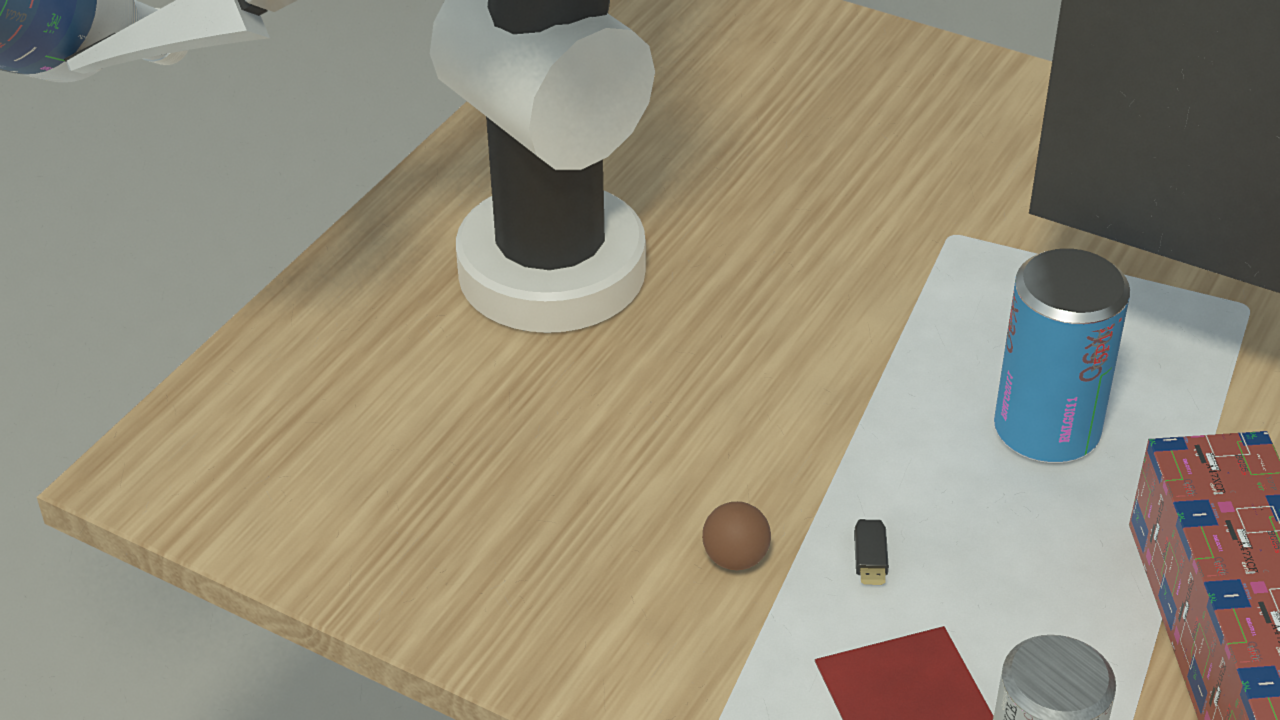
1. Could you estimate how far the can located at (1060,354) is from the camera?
116.9 centimeters.
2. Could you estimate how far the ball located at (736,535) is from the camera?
114.8 centimeters.
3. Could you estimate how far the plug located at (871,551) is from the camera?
116.9 centimeters.
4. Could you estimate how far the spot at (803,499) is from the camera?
121.7 centimeters.
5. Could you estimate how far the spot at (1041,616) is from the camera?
114.5 centimeters.
